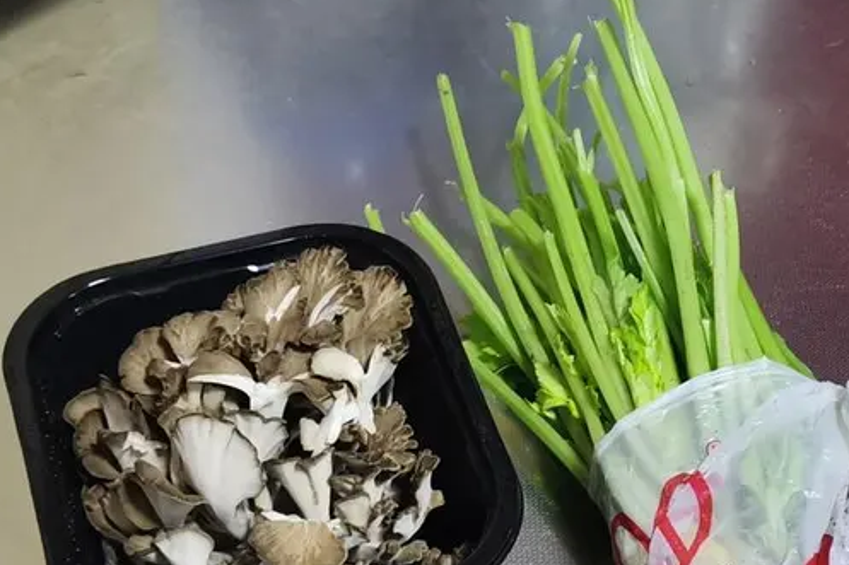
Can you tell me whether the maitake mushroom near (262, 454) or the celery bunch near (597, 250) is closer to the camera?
maitake mushroom
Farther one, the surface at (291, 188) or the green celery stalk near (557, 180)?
surface at (291, 188)
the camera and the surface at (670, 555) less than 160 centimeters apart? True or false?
True.
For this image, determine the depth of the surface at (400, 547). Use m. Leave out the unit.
0.660
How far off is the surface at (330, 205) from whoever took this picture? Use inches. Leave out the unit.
33.9
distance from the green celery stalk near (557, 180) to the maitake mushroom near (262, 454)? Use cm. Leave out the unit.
16.7
